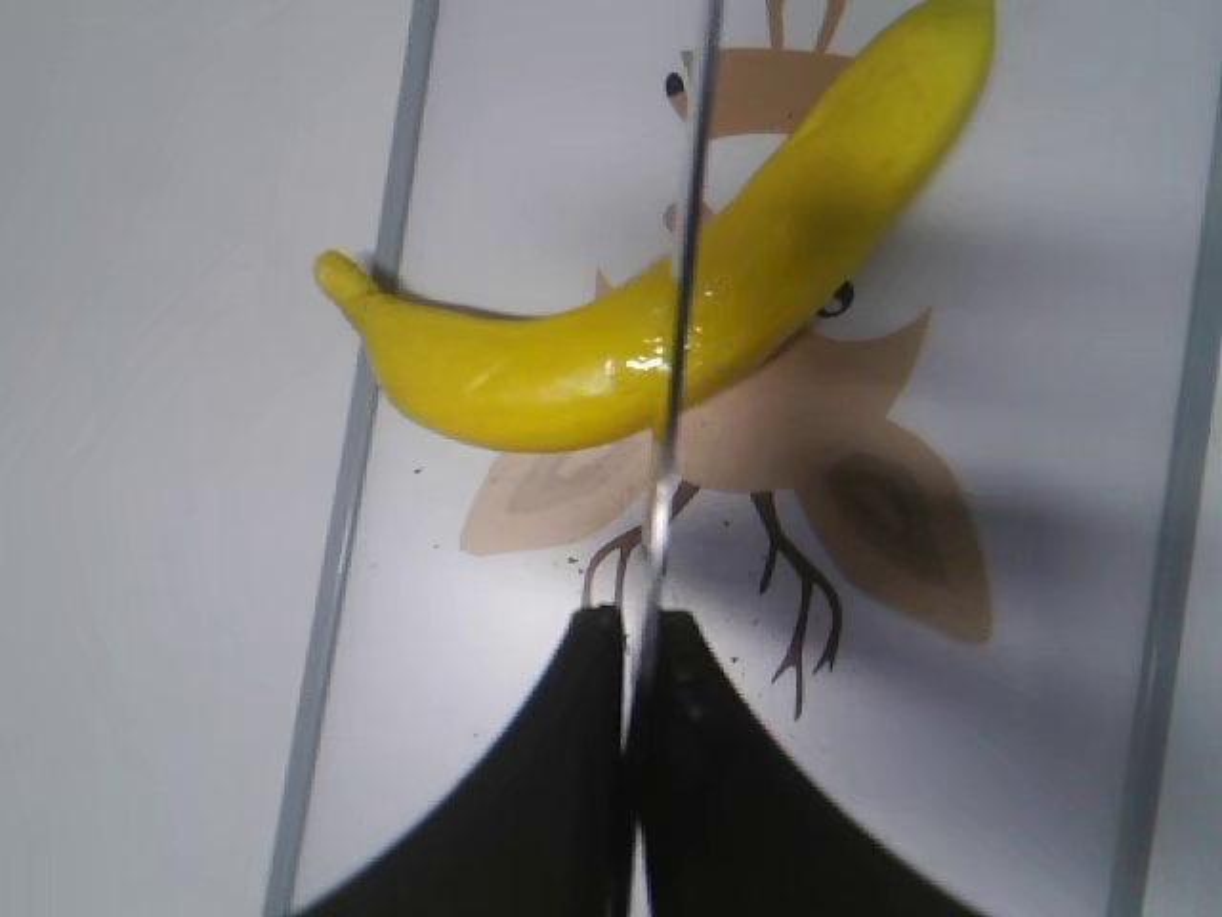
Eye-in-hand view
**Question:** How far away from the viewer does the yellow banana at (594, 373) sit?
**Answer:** 22.1 centimeters

